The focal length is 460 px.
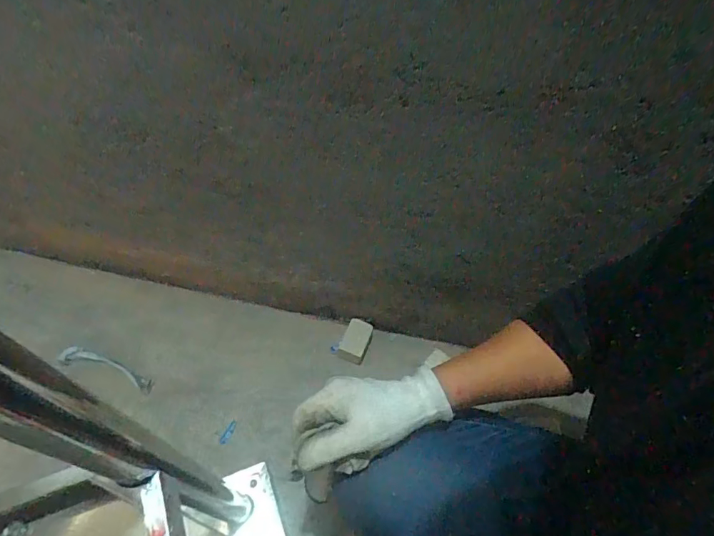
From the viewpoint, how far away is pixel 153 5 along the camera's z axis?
0.377 metres

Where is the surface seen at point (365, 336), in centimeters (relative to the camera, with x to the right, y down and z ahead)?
(1.4, 12.0, 81.1)

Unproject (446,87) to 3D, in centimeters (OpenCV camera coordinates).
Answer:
(7.4, -14.9, 38.2)

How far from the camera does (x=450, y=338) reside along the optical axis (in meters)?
0.814

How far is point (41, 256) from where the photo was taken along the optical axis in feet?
2.984

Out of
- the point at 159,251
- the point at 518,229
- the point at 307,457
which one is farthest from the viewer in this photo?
the point at 159,251

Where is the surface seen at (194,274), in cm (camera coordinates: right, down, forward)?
(-28.7, 1.1, 81.3)

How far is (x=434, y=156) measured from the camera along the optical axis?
479 mm

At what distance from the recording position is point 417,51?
327 mm

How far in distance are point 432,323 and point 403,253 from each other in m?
0.193

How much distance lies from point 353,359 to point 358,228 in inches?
11.26

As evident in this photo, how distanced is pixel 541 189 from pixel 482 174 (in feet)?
0.231

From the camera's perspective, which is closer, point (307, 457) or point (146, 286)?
point (307, 457)

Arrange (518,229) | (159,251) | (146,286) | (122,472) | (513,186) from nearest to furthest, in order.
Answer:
(122,472)
(513,186)
(518,229)
(159,251)
(146,286)

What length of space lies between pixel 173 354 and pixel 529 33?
72.8 centimetres

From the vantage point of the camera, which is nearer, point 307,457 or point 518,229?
point 307,457

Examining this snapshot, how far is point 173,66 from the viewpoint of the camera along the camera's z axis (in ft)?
1.429

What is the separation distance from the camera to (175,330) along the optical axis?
32.98 inches

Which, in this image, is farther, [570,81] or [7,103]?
[7,103]

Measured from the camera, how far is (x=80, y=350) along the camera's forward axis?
2.552 ft

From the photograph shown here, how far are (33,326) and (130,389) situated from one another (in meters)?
0.207

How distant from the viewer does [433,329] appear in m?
0.799

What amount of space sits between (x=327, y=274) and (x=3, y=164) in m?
0.524
